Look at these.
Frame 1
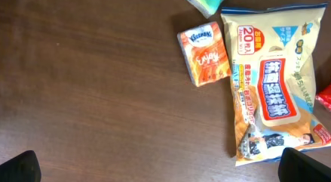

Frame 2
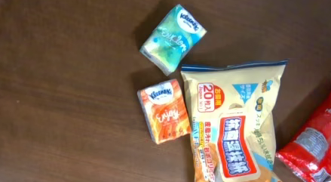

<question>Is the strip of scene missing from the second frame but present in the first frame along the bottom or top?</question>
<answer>bottom</answer>
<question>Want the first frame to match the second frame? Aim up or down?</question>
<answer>up</answer>
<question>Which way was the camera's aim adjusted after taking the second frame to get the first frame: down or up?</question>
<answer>down</answer>
